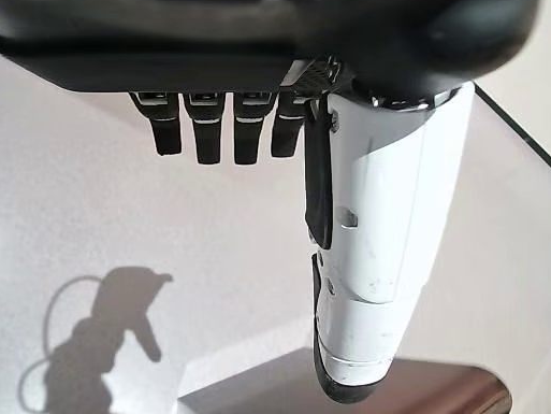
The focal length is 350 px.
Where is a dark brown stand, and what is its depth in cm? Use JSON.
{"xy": [430, 404], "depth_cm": 34.4}
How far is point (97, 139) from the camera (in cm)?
72.8
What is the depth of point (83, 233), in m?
0.630
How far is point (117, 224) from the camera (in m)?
0.661
